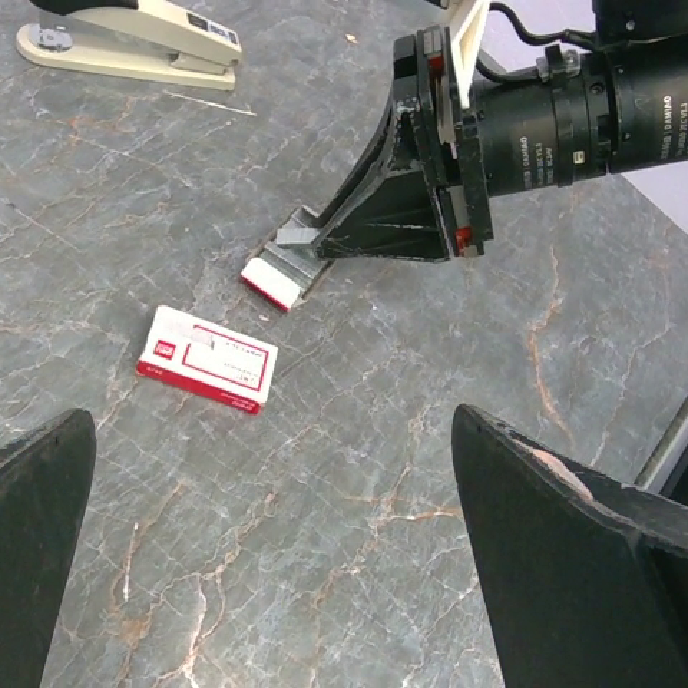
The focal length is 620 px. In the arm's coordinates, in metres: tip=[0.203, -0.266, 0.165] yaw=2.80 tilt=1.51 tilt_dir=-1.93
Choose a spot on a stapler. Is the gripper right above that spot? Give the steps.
Stapler: at (136, 39)
Spot straight below the gripper: (156, 588)
Offset right in the image ≈ -0.061 m
Offset up in the image ≈ 0.363 m
Image right, in the arm's axes = (cos(yaw), sin(yaw)) = (cos(2.80), sin(2.80)) = (-0.942, 0.335)
Image up, in the arm's axes = (-sin(yaw), cos(yaw)) = (-0.335, -0.942)
Move = offset right × image right + offset up × image up = -0.061 × (-0.942, 0.335) + 0.363 × (-0.335, -0.942) = (-0.064, -0.362) m
Target = tip + move = (0.203, -0.266) + (-0.064, -0.362) = (0.139, -0.628) m
Length of the move = √((-0.064)² + (-0.362)²) = 0.368 m
Lined up (within 0.02 m)? 0.368 ≥ 0.02, so no
